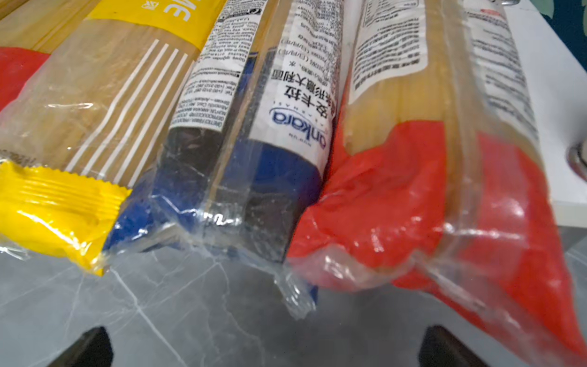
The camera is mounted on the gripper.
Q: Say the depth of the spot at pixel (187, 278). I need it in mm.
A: 191 mm
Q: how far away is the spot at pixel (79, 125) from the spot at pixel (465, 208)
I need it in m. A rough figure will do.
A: 0.14 m
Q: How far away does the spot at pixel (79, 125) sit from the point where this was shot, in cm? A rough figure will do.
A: 12 cm
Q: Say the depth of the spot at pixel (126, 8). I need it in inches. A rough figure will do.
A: 7 in
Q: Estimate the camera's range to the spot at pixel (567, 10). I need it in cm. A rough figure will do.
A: 35 cm
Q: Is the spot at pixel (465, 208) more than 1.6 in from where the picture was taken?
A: yes
